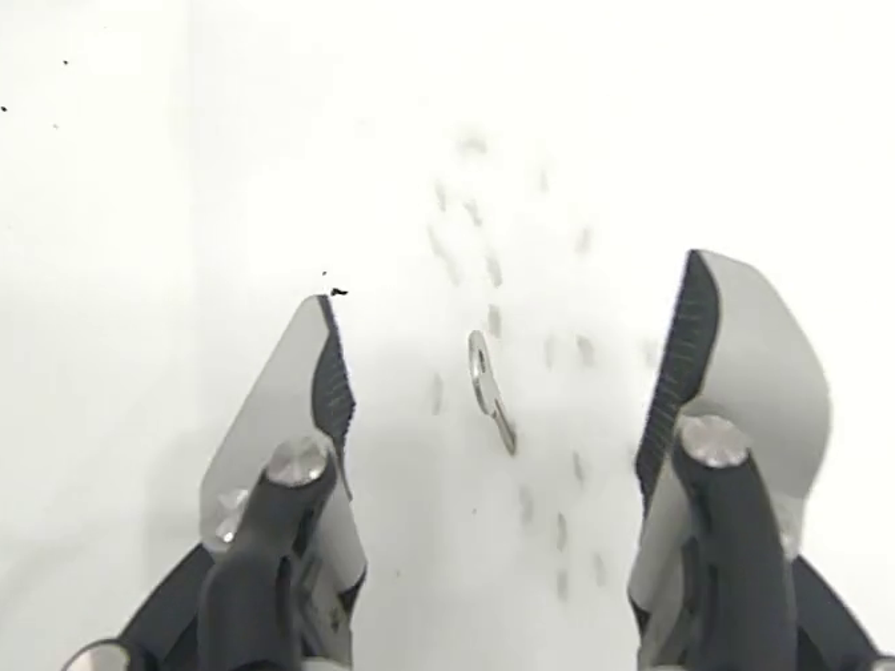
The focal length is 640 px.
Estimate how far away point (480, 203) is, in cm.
17.2
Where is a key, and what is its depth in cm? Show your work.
Pixel: (492, 392)
Opposite edges: (469, 333), (508, 452)
Span in the image = √((508 - 469)² + (452 - 333)²) = 125 px
Actual span ≈ 3.1 cm
Depth = focal length × actual span / span in the image = 640 × 3.1 / 125 = 15.9 cm
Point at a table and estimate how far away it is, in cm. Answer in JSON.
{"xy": [807, 27], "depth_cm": 19.2}
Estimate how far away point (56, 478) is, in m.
0.15
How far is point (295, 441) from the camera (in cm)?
9.1
